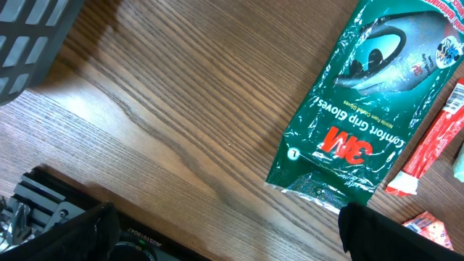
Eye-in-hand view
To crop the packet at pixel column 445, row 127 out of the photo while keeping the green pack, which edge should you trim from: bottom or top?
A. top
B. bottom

B

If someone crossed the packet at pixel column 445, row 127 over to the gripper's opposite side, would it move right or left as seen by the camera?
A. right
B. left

B

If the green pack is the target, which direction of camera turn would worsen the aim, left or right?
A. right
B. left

B

